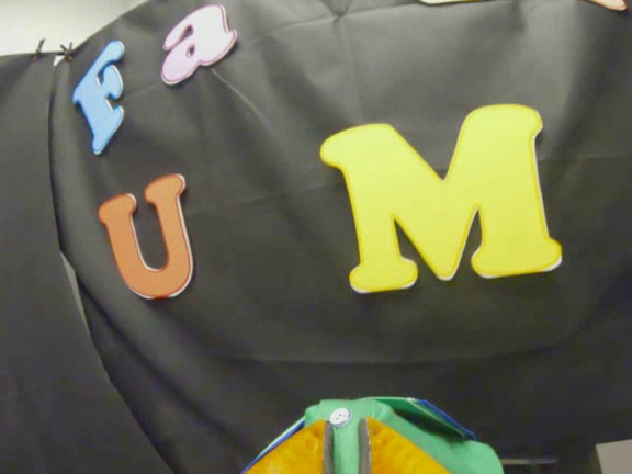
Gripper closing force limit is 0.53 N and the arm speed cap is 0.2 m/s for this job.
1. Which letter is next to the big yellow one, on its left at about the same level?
The orange letter U is to the left of the yellow letter.
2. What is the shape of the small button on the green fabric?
Round
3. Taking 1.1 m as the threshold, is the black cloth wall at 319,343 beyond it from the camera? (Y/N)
N
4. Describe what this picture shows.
Colourful letters are fixed to a black cloth backdrop, with a green and orange fabric item at the bottom, near the gripper.
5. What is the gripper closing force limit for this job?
0.53 N
